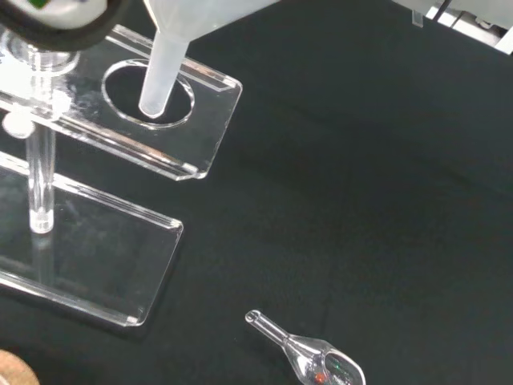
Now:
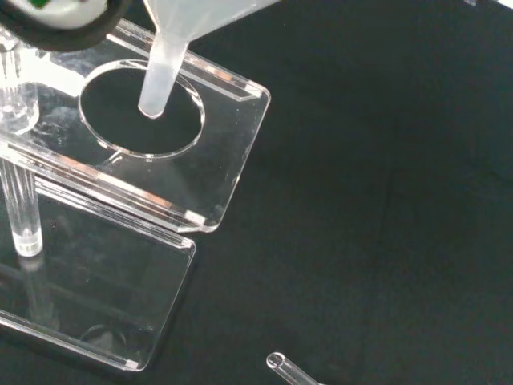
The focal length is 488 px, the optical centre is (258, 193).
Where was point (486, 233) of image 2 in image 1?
[431, 217]
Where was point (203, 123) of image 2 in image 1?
[192, 106]
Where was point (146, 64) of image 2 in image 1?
[147, 63]
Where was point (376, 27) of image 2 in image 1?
[334, 46]
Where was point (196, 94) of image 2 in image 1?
[189, 87]
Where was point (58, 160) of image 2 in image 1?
[92, 126]
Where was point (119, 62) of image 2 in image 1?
[125, 62]
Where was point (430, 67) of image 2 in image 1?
[382, 80]
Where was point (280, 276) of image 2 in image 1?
[255, 250]
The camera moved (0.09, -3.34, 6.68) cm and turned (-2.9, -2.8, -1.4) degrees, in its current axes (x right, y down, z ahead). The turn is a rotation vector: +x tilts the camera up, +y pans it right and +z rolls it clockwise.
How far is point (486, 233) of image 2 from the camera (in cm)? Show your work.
In image 1: (431, 217)
Lens distortion: small
Corrected for the turn = (431, 217) rotated by (2.9, 2.8, 1.4) degrees = (458, 197)
Shift in y = 197 − 233 = -36 px
Pixels from centre = 197 − 193 = 4 px
Depth = (focal length × move down − pixels from centre × move ahead) / shift = (488 × (-3.34) − 4 × 6.68) / (-36) = (-1629.92 − 26.72) / (-36) = -1656.64 / (-36) = 46.0 cm
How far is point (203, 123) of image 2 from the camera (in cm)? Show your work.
In image 1: (192, 106)
Lens distortion: small
Corrected for the turn = (192, 106) rotated by (2.9, 2.8, 1.4) degrees = (218, 79)
Shift in y = 79 − 123 = -44 px
Pixels from centre = 79 − 193 = -114 px
Depth = (focal length × move down − pixels from centre × move ahead) / shift = (488 × (-3.34) − (-114) × 6.68) / (-44) = (-1629.92 − (-761.52)) / (-44) = -868.4 / (-44) = 19.7 cm
